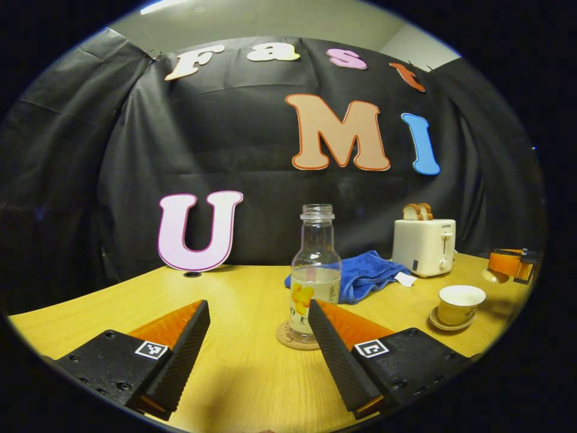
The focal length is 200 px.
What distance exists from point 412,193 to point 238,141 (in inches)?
28.10

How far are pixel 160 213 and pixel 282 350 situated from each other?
2.177ft

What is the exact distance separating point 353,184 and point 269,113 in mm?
417

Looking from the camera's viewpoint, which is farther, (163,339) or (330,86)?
(330,86)

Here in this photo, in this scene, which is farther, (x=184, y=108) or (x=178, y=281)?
(x=184, y=108)

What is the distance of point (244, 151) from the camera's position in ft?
2.084

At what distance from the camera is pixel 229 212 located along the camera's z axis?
63.7cm

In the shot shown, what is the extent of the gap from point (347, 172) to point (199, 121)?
60.3cm

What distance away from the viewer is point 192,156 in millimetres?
633

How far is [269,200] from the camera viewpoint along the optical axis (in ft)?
2.161

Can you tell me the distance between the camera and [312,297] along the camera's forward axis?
0.193m

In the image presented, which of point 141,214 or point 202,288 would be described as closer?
point 202,288

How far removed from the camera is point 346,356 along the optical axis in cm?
6.8

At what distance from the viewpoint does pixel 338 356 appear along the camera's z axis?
2.91 inches

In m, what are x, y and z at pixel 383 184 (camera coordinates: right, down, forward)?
(0.363, -0.135, 0.664)

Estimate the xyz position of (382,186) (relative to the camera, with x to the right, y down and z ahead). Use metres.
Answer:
(0.360, -0.127, 0.665)

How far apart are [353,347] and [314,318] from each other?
0.061m

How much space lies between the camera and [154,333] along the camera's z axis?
72 mm

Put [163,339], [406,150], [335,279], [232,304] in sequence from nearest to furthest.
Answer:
1. [163,339]
2. [335,279]
3. [232,304]
4. [406,150]

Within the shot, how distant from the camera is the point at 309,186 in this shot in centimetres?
65.4

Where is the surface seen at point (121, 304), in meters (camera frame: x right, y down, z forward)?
(-0.338, 0.210, 0.247)

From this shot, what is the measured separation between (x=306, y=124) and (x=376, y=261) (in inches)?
21.78

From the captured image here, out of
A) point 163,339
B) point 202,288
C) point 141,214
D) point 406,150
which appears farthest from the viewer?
point 406,150
